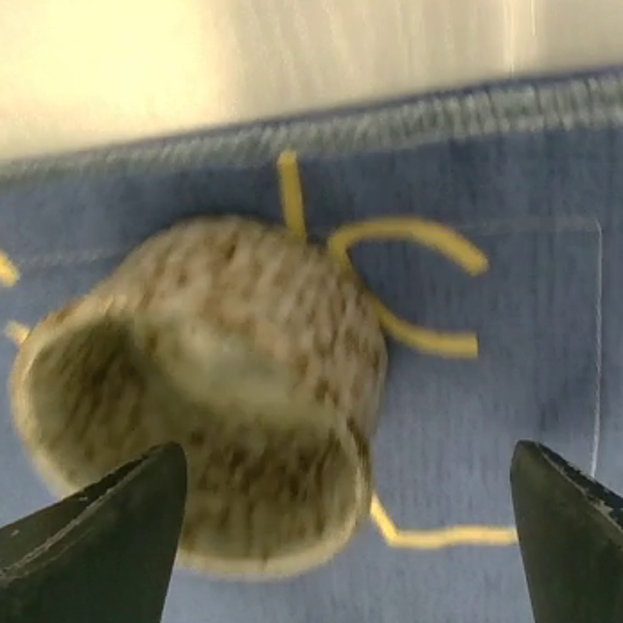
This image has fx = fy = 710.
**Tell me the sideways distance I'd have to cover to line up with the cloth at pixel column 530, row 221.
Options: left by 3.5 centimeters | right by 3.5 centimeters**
right by 3.5 centimeters

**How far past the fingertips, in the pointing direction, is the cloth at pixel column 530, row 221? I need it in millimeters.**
24 millimeters

